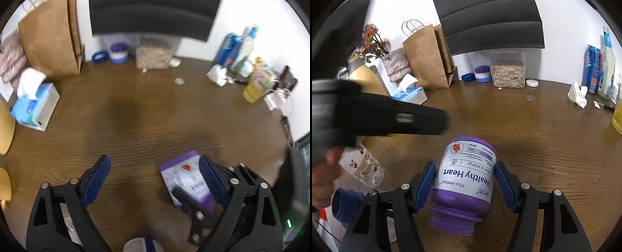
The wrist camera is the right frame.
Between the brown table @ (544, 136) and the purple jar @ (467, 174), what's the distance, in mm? 159 mm
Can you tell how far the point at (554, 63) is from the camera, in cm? 26.3 cm
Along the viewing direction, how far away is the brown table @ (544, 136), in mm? 173 mm
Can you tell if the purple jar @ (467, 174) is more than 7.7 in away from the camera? no
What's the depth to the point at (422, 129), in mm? 73 mm
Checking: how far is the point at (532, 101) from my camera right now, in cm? 24.8 cm
